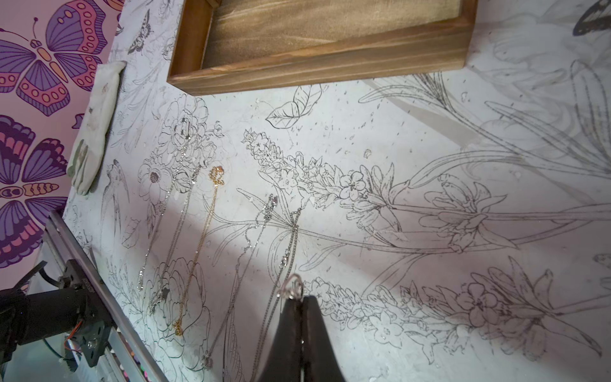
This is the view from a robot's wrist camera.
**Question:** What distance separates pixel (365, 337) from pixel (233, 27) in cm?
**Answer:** 33.6 centimetres

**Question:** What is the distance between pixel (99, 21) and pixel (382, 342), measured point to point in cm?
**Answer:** 79.5 centimetres

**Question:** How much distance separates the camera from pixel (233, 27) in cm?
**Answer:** 26.9 centimetres

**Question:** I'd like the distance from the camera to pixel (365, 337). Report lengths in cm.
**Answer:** 15.3 centimetres

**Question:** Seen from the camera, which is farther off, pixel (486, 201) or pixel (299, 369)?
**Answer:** pixel (486, 201)

